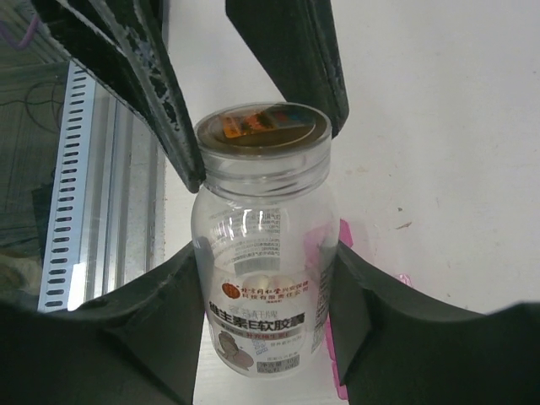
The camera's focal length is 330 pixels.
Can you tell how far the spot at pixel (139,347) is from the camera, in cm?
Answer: roughly 6.8 cm
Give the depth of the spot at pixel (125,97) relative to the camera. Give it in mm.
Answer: roughly 100 mm
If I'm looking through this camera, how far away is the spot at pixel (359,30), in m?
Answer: roughly 0.375 m
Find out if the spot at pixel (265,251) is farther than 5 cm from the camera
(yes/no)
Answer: yes
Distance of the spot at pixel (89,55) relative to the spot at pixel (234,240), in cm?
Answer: roughly 7.4 cm
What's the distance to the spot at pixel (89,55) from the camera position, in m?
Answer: roughly 0.102 m
